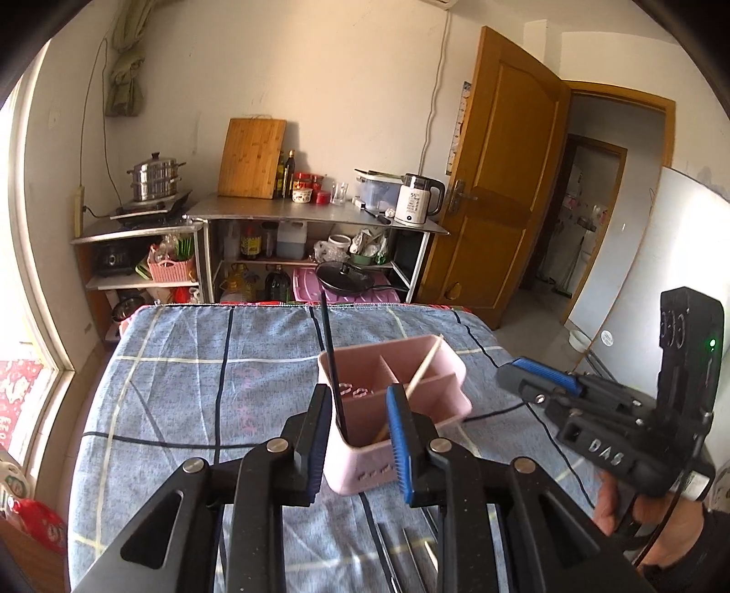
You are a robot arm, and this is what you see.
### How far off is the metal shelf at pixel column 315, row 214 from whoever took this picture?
116.0 cm.

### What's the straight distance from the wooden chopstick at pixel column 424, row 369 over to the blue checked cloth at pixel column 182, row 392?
32.7 cm.

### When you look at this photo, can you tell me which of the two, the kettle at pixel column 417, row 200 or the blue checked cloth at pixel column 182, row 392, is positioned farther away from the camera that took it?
The kettle.

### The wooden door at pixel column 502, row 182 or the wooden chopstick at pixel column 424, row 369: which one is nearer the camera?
The wooden chopstick.

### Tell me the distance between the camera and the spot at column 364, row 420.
26.2 cm.

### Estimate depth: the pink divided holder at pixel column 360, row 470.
25.0 cm.

